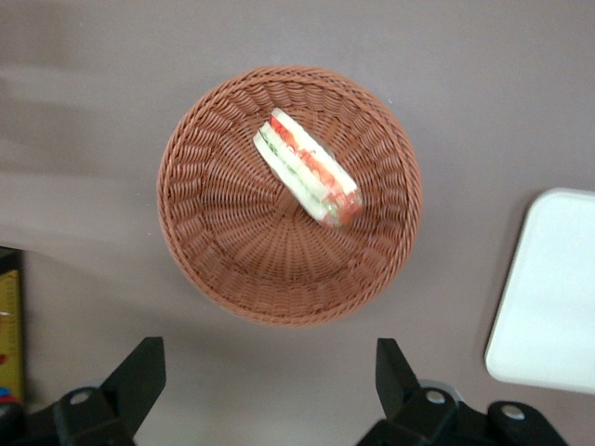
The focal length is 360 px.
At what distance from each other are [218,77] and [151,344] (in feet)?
1.172

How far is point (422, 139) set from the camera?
426 millimetres

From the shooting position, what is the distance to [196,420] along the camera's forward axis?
53.5 cm

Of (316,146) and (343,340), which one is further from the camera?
(343,340)

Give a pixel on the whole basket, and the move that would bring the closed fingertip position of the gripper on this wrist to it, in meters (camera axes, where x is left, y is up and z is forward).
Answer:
(223, 233), offset (0.084, 0.045, 0.289)

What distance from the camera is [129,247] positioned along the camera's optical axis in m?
0.472

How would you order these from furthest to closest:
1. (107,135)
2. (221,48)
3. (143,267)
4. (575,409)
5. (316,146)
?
(575,409) → (143,267) → (107,135) → (221,48) → (316,146)

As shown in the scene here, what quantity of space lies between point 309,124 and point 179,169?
0.155m

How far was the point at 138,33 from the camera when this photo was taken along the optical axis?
0.408 metres

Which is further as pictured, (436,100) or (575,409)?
(575,409)

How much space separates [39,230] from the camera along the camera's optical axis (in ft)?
1.544

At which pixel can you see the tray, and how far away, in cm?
(548, 289), 46.5 cm

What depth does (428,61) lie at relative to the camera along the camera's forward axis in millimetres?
406

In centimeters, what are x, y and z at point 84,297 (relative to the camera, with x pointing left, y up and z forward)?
(29.7, -9.6, 49.2)

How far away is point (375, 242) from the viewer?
437 mm

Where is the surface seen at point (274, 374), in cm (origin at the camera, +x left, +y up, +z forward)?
(3.6, -20.9, 51.2)

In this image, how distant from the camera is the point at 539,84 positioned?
40.8cm

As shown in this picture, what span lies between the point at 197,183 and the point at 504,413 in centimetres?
39.6

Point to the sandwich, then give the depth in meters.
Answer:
(307, 167), 0.339 meters

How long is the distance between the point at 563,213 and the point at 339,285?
0.949 feet
